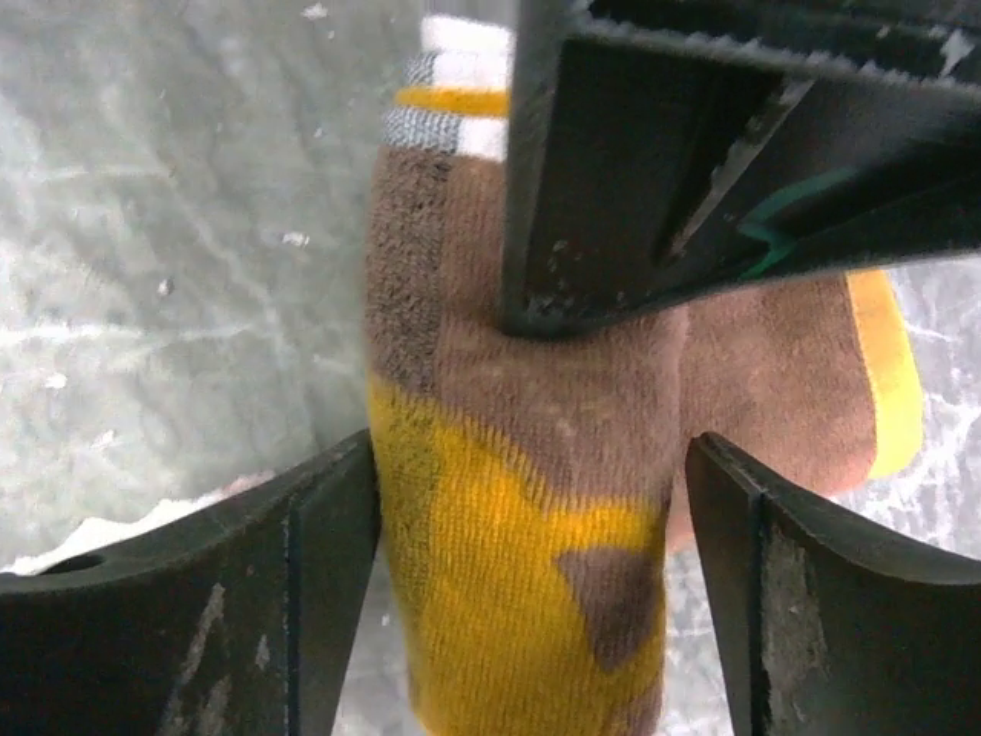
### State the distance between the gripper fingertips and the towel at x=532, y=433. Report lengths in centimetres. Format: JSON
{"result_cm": 3.0}

